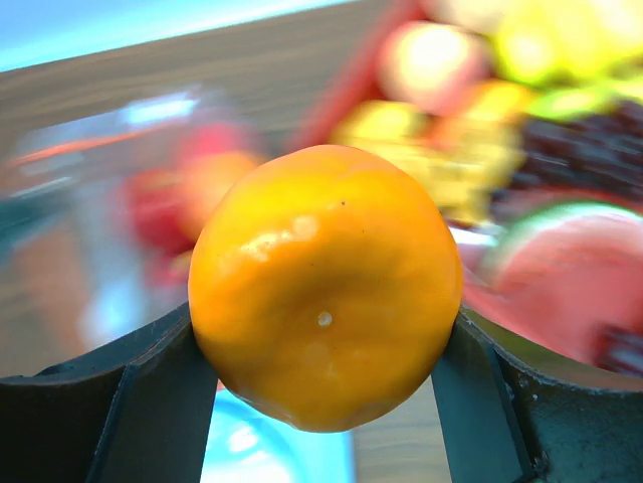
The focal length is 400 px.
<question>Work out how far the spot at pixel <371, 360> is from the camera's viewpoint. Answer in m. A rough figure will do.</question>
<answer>approximately 0.10 m</answer>
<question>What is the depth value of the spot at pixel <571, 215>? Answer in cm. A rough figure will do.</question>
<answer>approximately 33 cm</answer>
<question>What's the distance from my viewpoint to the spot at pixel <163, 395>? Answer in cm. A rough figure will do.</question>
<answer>approximately 9 cm</answer>
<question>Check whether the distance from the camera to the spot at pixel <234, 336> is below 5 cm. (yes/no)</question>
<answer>no</answer>
